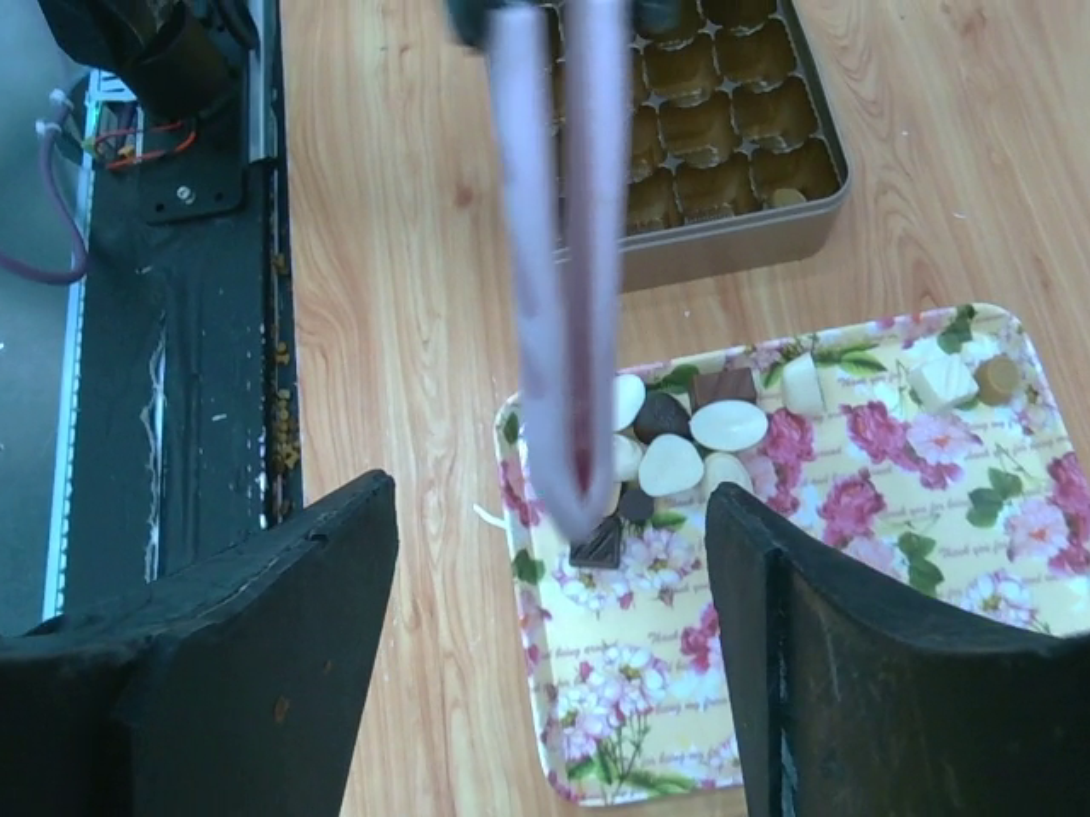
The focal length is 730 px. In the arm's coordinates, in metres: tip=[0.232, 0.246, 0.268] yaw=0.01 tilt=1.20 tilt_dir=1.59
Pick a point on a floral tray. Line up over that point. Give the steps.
Floral tray: pixel (886, 511)
Going straight down, the gripper lands at: (549, 492)
Offset right in the picture ≈ 0.157 m
Offset up in the picture ≈ 0.038 m (as if seen from straight overhead; perspective puts the point's pixel below the landing spot)
Picture right, in the arm's axes = (cos(yaw), sin(yaw)) = (cos(0.01), sin(0.01)) = (1.000, 0.010)
Picture up, in the arm's axes = (-sin(yaw), cos(yaw)) = (-0.010, 1.000)
Move = offset right × picture right + offset up × picture up = 0.157 × (1.000, 0.010) + 0.038 × (-0.010, 1.000) = (0.157, 0.040) m
New position = tip + move = (0.232, 0.246) + (0.157, 0.040) = (0.389, 0.286) m
Length of the move = √(0.157² + 0.040²) = 0.162 m
Lined up to begin with (within 0.02 m)? 0.162 ≥ 0.02, so no
